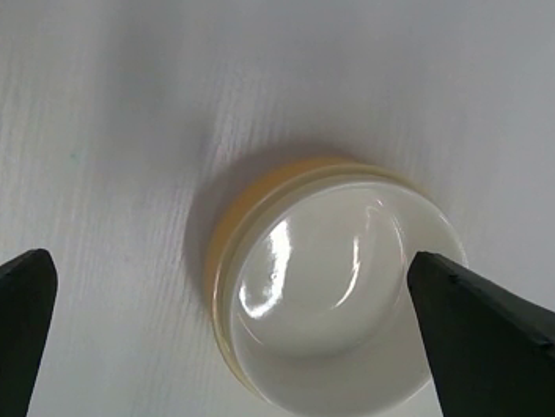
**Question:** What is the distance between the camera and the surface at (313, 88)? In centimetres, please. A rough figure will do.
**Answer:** 29 cm.

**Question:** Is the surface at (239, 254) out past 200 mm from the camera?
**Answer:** Yes.

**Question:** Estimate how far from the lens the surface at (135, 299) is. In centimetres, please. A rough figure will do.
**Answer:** 29 cm.

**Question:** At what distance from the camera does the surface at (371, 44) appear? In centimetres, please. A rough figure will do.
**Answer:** 29 cm.

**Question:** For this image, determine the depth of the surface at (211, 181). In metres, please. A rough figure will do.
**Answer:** 0.29 m.

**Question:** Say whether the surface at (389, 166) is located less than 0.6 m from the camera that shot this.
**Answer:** Yes.

